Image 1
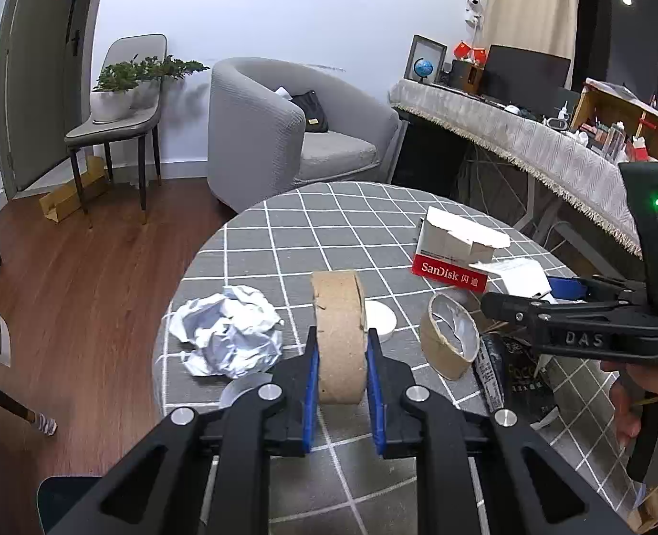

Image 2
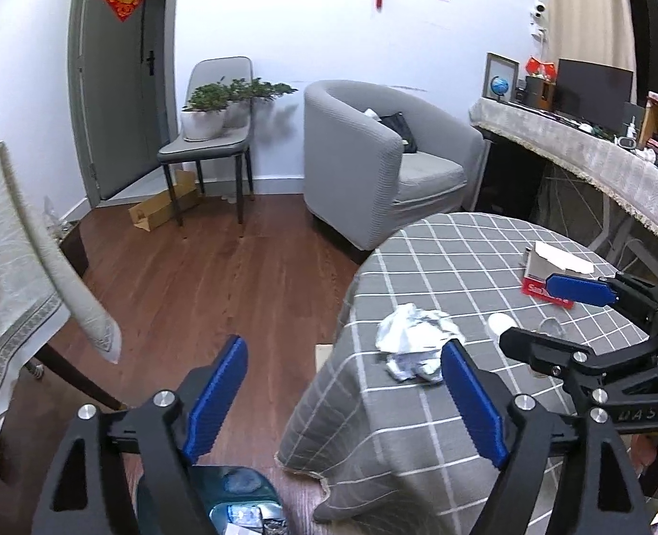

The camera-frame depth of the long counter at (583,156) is 72.1 centimetres.
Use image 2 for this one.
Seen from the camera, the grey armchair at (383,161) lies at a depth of 83.6 centimetres.
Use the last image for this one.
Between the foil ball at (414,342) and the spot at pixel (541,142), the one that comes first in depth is the foil ball at (414,342).
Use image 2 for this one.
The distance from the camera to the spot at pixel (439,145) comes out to 123.2 centimetres.
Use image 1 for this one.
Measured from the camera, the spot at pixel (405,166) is 153.4 centimetres away.
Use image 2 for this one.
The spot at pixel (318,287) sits 106.2 centimetres from the camera.
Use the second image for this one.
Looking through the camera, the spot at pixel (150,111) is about 192.9 centimetres away.
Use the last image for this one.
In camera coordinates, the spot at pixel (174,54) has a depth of 112.7 centimetres.
